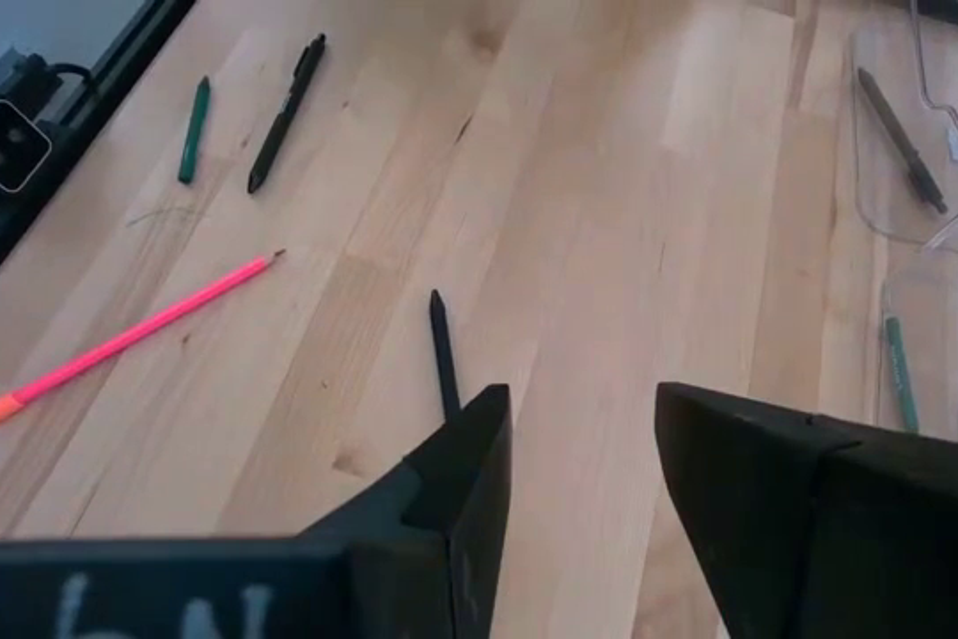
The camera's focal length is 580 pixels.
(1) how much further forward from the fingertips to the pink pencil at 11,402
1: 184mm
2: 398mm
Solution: 1
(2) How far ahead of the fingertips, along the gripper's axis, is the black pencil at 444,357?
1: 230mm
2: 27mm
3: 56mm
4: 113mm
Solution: 1
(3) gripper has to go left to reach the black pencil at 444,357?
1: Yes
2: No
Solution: 1
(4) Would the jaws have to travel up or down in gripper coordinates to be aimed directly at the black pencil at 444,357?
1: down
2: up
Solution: 1
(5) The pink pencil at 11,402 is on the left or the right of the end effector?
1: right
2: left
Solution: 2
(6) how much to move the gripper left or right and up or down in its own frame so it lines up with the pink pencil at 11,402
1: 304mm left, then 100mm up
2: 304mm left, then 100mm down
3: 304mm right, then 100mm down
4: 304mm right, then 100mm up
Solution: 2
